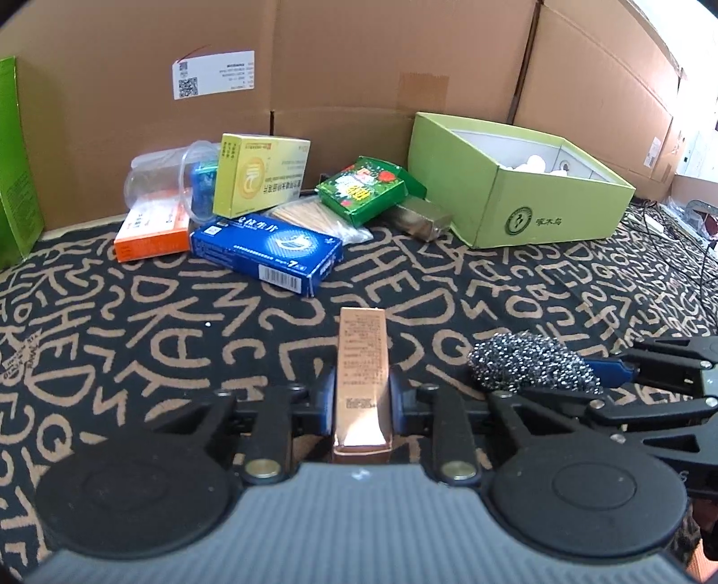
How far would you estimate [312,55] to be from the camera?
0.881 ft

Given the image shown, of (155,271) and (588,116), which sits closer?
(155,271)

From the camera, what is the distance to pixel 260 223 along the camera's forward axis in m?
0.260

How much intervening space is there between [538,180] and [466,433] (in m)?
0.272

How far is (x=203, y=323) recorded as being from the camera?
0.641ft

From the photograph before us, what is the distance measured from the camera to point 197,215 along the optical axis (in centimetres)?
26.0

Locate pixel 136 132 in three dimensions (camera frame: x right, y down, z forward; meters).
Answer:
(-0.221, -0.156, 0.246)

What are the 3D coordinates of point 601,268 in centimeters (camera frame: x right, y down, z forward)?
(28.4, -2.7, 32.0)

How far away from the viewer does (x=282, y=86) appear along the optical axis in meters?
0.281

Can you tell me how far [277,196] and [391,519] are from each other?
11.81 inches

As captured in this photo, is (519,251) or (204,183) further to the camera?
(519,251)

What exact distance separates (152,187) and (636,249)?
65.4cm

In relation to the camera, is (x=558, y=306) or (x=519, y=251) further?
(x=519, y=251)

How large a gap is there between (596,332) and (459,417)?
236 millimetres

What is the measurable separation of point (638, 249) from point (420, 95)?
0.412 metres

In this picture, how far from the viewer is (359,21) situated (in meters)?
0.256

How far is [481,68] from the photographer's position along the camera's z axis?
0.337m

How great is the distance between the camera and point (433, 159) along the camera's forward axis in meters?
0.339

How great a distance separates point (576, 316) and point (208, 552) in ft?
0.993

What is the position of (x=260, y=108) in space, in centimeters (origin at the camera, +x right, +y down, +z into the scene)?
(-10.0, -18.3, 28.9)

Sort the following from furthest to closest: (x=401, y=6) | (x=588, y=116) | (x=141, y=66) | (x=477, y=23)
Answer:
(x=588, y=116), (x=477, y=23), (x=401, y=6), (x=141, y=66)

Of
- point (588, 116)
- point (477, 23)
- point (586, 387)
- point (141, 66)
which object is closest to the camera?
point (586, 387)

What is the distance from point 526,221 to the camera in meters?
0.301
